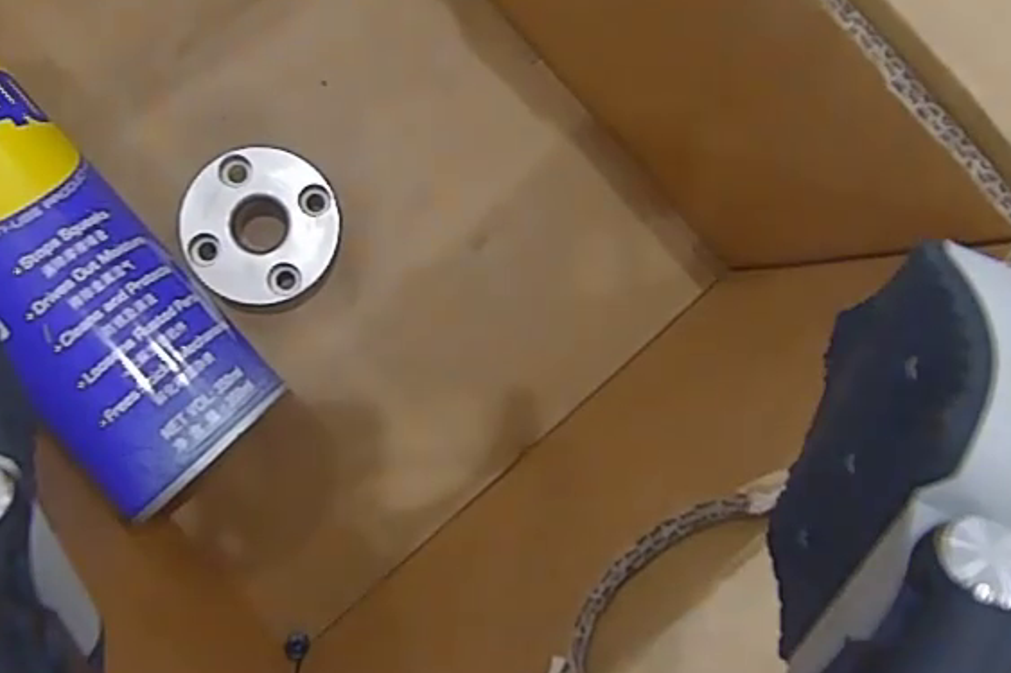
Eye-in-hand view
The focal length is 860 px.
Q1. Looking at a transparency of this image from its reverse side, is the round metal flange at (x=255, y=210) to the right or left?
A1. right

Q2. To tow the round metal flange toward the nearer side edge of the picture, do you pull it left?
A2. yes

